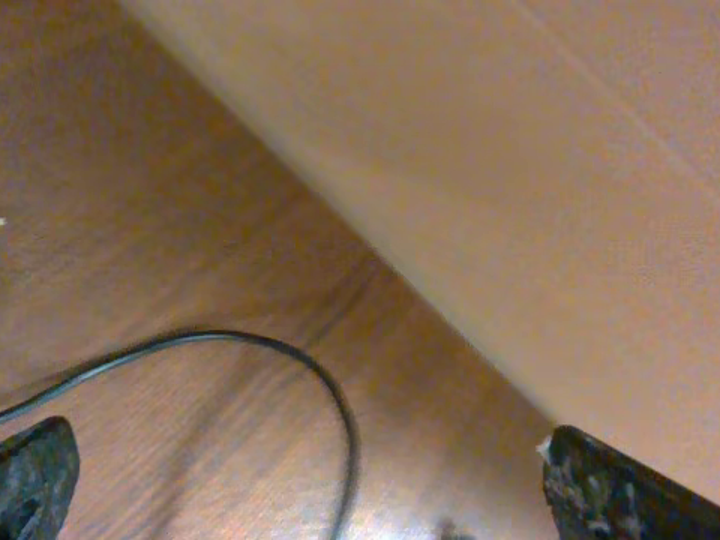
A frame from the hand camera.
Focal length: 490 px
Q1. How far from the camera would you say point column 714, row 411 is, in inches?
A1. About 11.1 inches

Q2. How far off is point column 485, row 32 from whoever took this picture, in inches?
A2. About 9.1 inches

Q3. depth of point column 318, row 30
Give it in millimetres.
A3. About 283 millimetres

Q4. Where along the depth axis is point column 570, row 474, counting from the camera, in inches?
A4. About 3.5 inches

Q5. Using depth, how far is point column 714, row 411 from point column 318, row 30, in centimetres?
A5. About 30.7 centimetres

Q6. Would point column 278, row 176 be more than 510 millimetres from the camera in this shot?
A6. No

